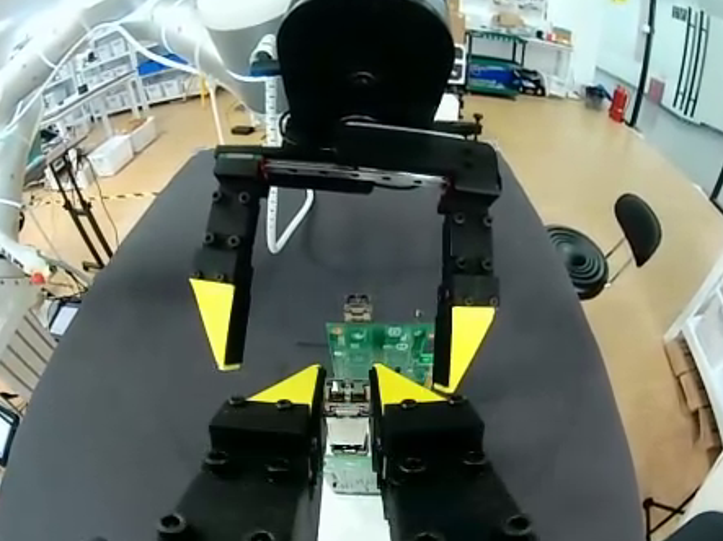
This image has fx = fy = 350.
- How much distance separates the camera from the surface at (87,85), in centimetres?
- 204.5 centimetres
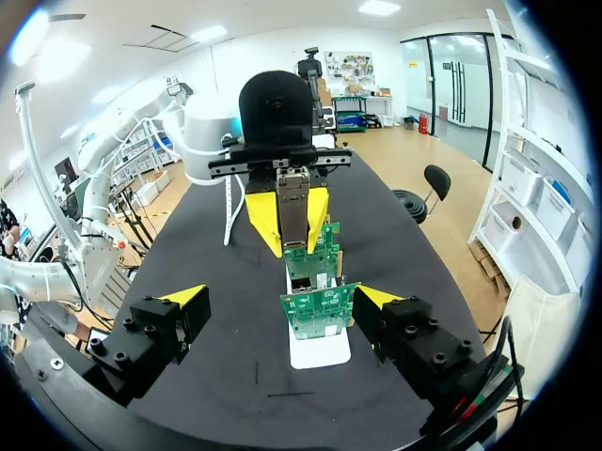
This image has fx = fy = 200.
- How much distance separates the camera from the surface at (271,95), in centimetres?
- 14.5 centimetres
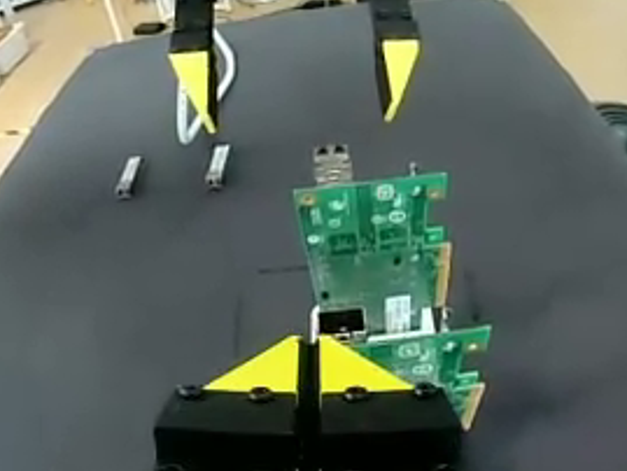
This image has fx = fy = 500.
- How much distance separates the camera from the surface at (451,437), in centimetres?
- 7.5 centimetres
